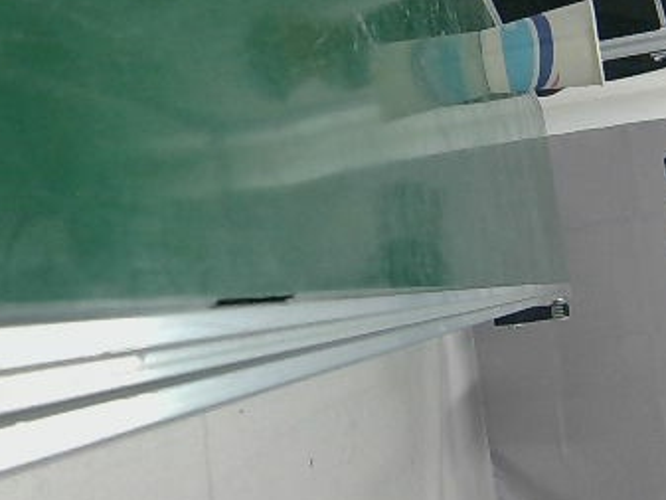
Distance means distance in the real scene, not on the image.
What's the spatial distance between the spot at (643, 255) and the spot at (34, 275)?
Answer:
Taking depth into account, the spot at (643, 255) and the spot at (34, 275) are 1.6m apart.
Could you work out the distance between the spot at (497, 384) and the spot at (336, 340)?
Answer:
The distance of the spot at (497, 384) from the spot at (336, 340) is about 1.5m.
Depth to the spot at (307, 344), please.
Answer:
The picture puts the spot at (307, 344) at a depth of 0.2m.
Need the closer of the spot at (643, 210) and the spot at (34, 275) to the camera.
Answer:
The spot at (643, 210) and the spot at (34, 275) differ in depth, and the closer of them is the spot at (34, 275).
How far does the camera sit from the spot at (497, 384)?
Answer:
In this image, the depth of the spot at (497, 384) is roughly 1.7m.
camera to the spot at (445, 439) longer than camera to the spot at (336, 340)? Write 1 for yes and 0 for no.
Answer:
1
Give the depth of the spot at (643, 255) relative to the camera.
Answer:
The distance between the camera and the spot at (643, 255) comes out to 1.7m.
